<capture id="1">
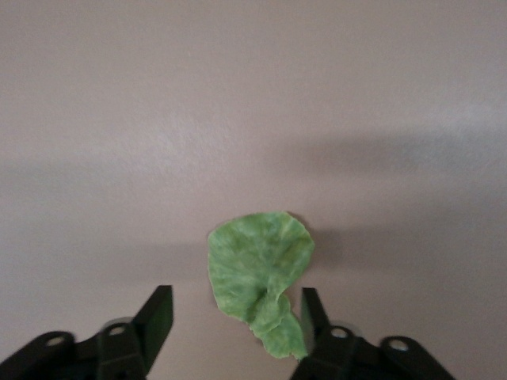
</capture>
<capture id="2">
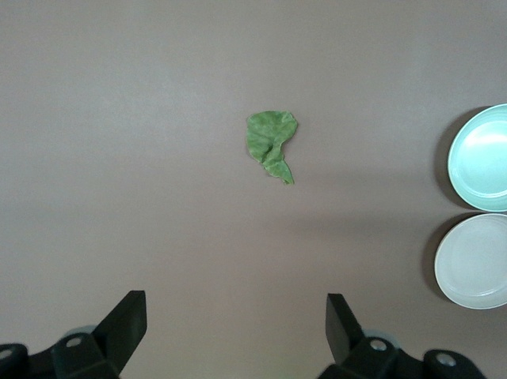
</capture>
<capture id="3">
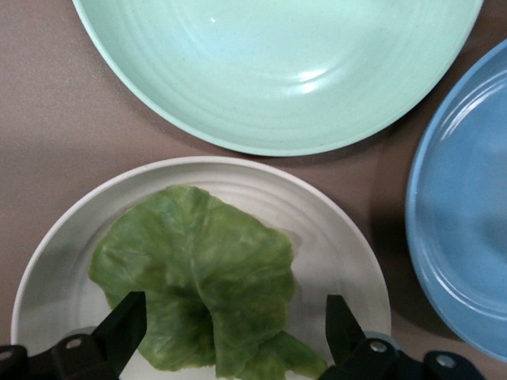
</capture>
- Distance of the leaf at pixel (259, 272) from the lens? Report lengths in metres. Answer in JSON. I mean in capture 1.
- {"value_m": 0.263}
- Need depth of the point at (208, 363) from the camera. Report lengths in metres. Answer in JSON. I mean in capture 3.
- {"value_m": 0.175}
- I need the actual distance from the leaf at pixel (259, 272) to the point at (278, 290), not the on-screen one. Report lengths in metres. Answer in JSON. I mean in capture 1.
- {"value_m": 0.022}
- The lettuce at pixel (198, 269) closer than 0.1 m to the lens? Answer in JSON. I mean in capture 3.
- {"value": false}
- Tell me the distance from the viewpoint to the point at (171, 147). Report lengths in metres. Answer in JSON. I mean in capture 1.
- {"value_m": 0.263}
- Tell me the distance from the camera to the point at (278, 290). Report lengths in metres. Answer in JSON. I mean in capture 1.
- {"value_m": 0.259}
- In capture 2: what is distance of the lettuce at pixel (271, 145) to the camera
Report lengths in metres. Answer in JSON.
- {"value_m": 0.578}
